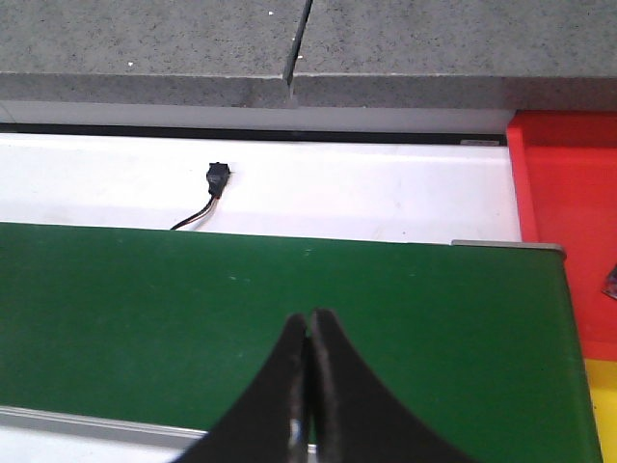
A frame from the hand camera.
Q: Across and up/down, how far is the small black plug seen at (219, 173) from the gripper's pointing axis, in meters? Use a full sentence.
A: The alignment correction needed for the small black plug seen at (219, 173) in the gripper's own frame is 0.097 m left and 0.059 m down.
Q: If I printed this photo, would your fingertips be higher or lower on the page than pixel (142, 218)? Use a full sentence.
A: In the photo, the fingertips appear lower than pixel (142, 218).
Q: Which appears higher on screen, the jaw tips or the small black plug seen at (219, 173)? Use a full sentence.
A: In the picture, the small black plug seen at (219, 173) appears higher than the jaw tips.
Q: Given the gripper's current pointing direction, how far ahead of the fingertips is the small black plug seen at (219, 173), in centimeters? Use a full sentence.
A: Depth-wise, along the approach, the small black plug seen at (219, 173) lies in front of the fingers by 39.3 cm.
